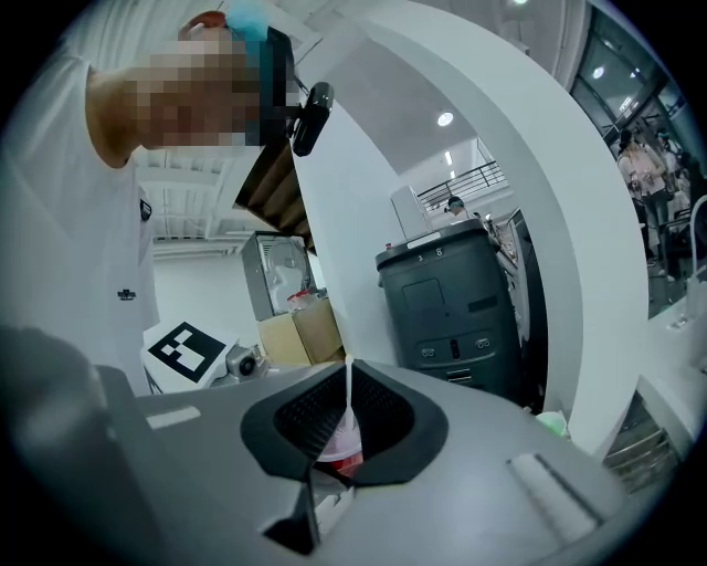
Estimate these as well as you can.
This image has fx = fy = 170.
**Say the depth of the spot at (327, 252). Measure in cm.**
81.9 cm

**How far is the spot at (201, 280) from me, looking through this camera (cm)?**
235.5 cm

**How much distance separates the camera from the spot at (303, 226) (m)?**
2.330 m

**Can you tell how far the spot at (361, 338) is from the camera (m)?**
0.826 m

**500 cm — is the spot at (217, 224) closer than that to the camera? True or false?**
true

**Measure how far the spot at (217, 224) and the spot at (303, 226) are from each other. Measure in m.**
1.330 m

